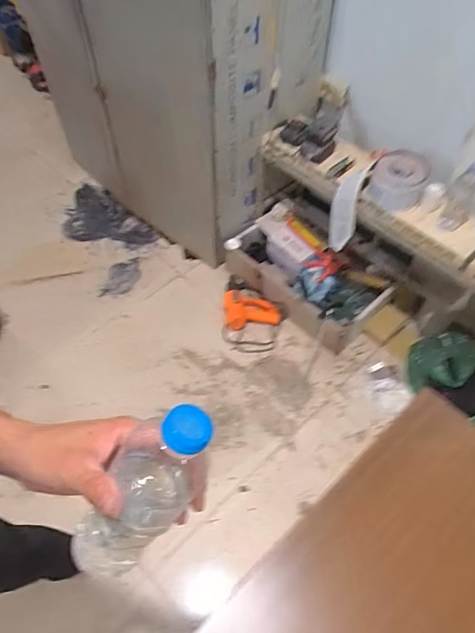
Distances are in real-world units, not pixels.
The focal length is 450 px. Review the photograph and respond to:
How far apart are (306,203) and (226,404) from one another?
0.947 m

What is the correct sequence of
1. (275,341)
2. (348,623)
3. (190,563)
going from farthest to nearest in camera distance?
(275,341) → (190,563) → (348,623)

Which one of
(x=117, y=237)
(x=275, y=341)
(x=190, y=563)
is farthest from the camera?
(x=117, y=237)

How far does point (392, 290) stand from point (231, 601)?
133.9cm

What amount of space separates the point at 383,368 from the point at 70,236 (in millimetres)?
1368

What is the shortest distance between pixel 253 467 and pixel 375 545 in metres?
0.872

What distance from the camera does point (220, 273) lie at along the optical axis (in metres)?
1.815

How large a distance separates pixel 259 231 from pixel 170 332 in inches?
21.33

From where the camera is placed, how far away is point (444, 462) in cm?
61.0

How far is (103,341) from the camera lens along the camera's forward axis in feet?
5.648

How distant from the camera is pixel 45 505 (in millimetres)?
1351

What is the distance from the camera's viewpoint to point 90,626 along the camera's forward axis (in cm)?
116.0

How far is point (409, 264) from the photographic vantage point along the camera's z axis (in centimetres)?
166.0

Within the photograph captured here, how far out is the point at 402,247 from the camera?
1655 mm

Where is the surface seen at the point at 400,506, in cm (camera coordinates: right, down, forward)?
(22.5, 26.1, 58.7)

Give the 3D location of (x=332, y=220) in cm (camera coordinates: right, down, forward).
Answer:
(32.6, -32.2, 151.9)

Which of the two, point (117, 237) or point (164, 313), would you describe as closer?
point (164, 313)

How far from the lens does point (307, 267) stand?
173.8 cm

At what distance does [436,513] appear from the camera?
1.902ft

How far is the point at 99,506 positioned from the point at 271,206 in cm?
164.2

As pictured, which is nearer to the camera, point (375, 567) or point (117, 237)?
point (375, 567)

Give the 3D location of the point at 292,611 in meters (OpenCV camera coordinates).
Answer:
(0.065, 0.346, 0.501)

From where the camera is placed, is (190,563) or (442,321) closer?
(190,563)
